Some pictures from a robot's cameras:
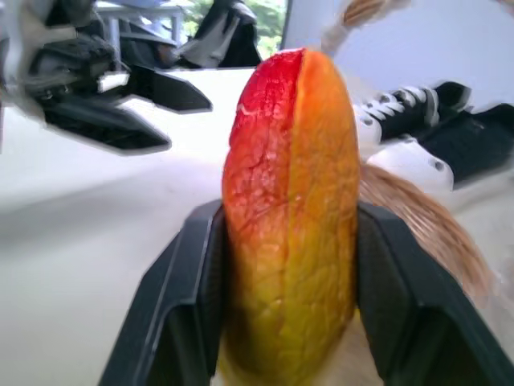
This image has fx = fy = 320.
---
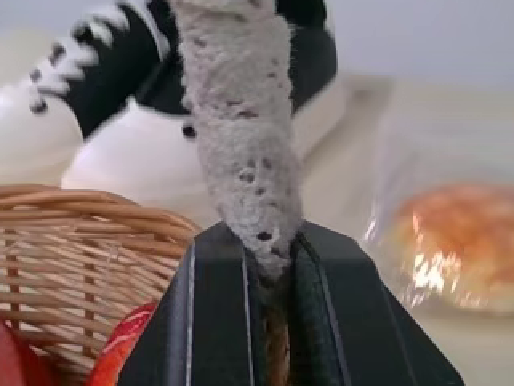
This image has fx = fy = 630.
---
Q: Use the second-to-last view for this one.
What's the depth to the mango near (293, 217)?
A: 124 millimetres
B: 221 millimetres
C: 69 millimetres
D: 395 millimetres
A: C: 69 millimetres
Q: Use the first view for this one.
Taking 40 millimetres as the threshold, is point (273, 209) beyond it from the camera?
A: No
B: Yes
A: B: Yes
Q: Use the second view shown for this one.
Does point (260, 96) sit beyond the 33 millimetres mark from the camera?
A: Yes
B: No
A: A: Yes
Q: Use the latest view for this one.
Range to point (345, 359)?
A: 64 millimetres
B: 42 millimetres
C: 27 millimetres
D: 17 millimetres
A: A: 64 millimetres
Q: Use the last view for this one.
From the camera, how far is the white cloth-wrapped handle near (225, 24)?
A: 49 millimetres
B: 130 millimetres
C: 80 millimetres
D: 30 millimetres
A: C: 80 millimetres
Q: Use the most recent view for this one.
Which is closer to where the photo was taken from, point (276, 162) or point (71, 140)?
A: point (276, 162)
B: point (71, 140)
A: A: point (276, 162)
